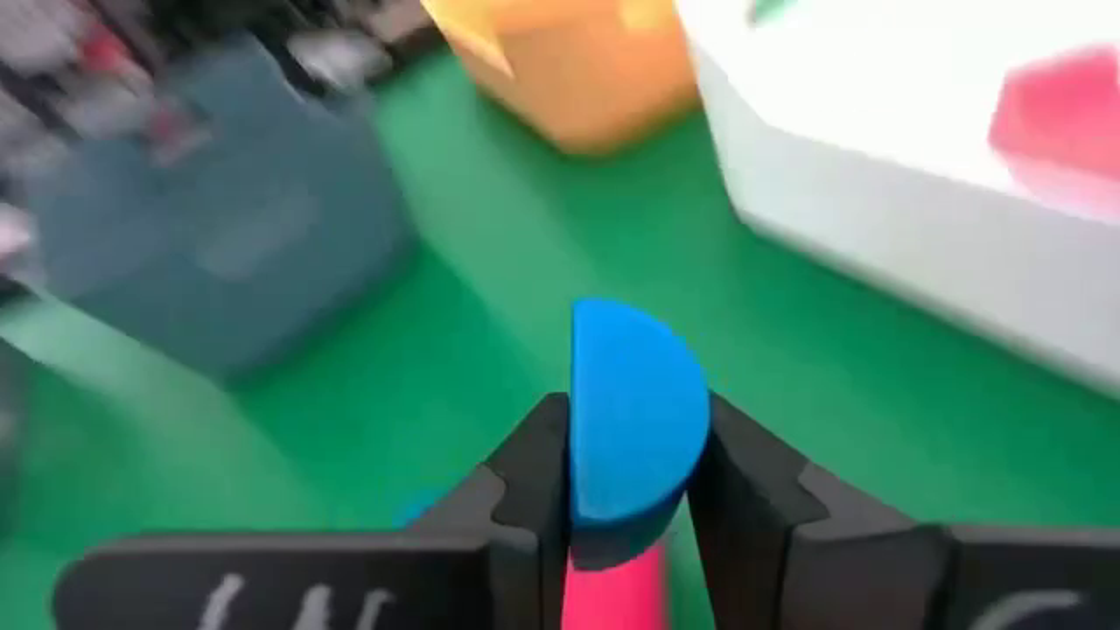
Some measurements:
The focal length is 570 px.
**Could a parallel gripper set to 2 inches close around the half-round blue block at [634, 417]?**
Yes

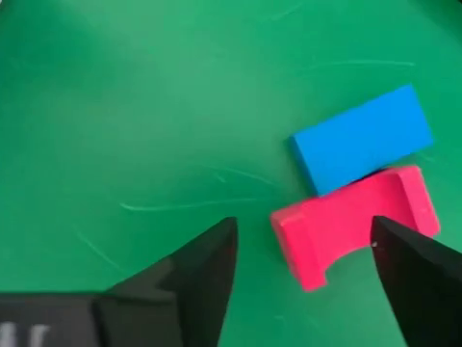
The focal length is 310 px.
**Could a parallel gripper set to 1.6 inches close around the blue rectangular bar at [360, 137]?**
Yes

